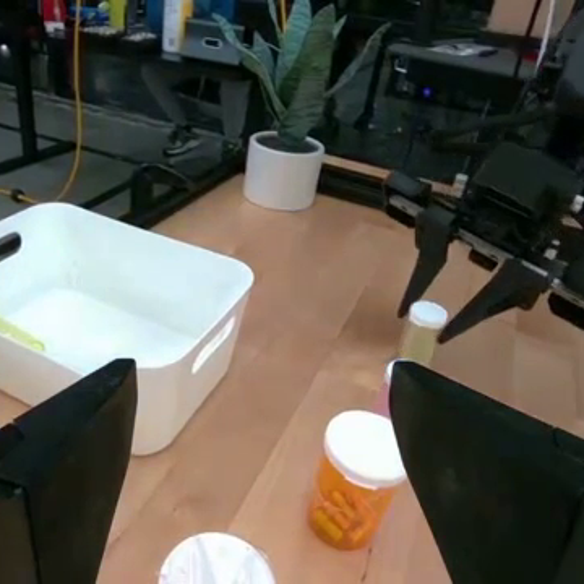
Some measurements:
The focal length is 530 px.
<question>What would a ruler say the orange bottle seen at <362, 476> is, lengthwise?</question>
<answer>7.6 cm.</answer>
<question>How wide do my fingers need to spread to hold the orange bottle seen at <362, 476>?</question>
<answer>3.7 cm.</answer>
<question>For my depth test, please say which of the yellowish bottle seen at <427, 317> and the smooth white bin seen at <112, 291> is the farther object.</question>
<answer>The smooth white bin.</answer>
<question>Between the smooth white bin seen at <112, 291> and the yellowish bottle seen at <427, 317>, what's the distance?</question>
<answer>24.8 cm.</answer>
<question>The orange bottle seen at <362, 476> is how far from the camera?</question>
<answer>24.8 cm.</answer>
